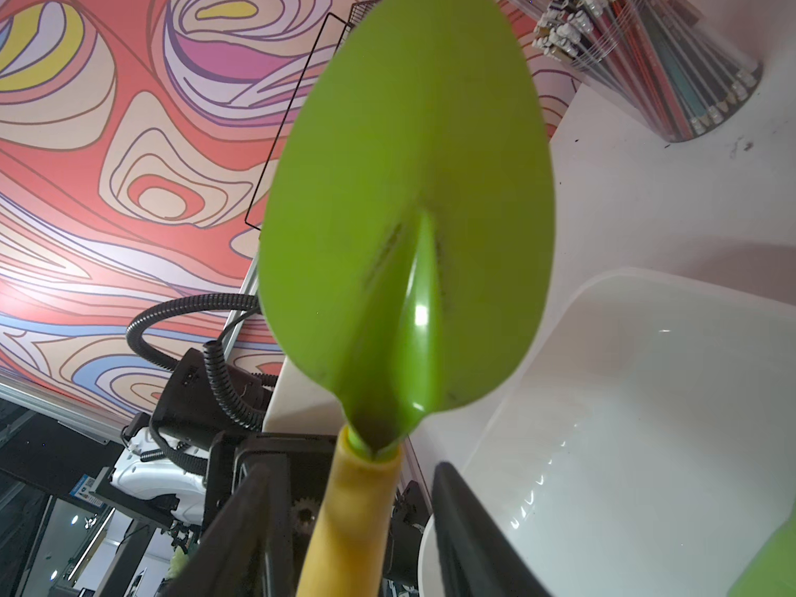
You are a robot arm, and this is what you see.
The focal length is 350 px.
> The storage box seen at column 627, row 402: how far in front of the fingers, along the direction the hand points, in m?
0.171 m.
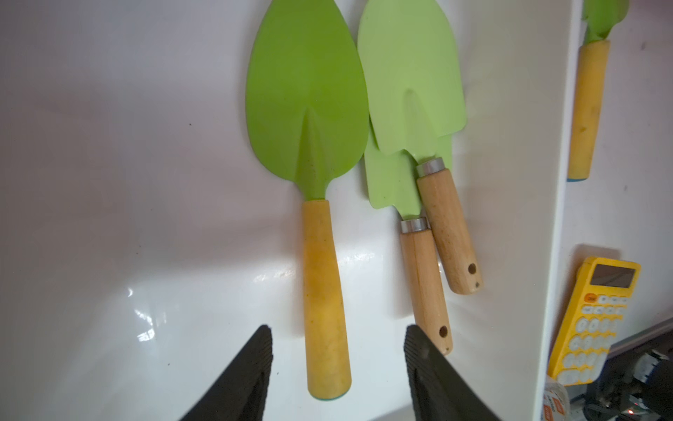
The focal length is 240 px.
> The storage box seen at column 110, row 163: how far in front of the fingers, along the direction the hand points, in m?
0.051 m.
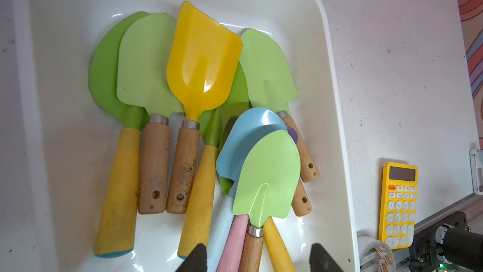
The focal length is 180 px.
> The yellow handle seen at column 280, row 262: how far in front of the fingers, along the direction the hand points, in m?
0.069 m.
